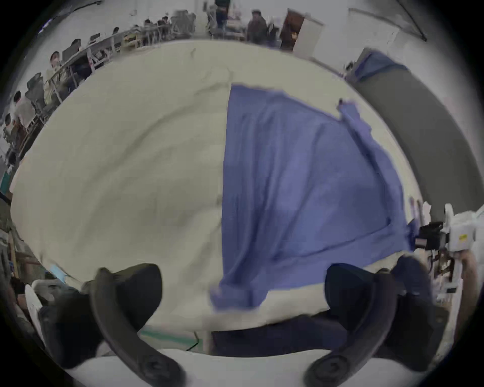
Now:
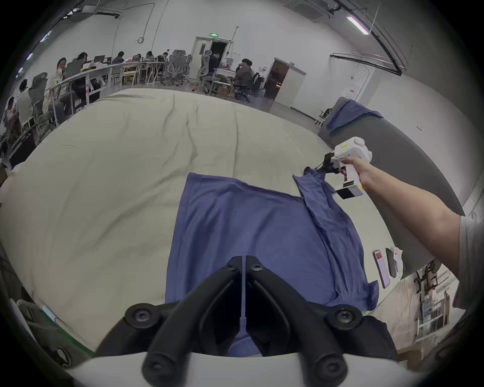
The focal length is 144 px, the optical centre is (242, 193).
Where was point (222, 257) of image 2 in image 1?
[286, 155]
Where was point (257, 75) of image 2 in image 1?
[271, 25]
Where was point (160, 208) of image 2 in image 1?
[206, 112]
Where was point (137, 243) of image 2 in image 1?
[180, 145]
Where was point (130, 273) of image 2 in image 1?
[171, 179]
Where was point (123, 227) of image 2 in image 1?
[161, 133]
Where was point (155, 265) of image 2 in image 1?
[206, 164]
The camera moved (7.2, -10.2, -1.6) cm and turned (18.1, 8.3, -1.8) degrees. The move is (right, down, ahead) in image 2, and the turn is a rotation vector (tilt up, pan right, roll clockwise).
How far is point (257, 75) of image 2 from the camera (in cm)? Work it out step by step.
Same point in image 1: (271, 25)
Lens distortion: too large to triangulate
Depth ≈ 319.2 cm
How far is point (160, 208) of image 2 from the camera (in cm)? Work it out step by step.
Same point in image 1: (206, 112)
Lens distortion: too large to triangulate
Depth ≈ 26.2 cm
